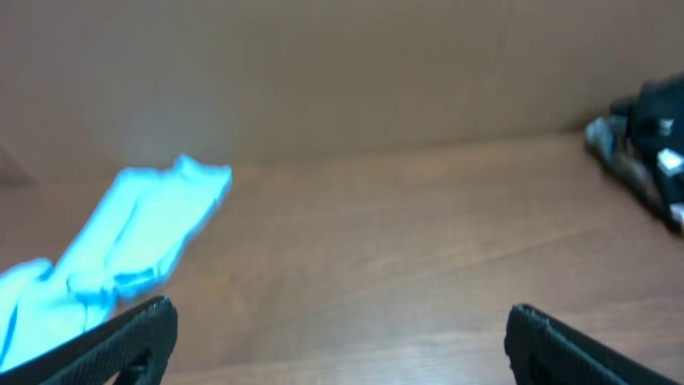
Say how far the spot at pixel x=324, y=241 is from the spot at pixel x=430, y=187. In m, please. approx 0.21 m
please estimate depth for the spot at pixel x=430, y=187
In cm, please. Somewhere near 59 cm.
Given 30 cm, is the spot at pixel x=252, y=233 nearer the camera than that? No
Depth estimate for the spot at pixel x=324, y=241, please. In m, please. Estimated at 0.50 m.
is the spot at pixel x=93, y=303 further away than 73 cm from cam No
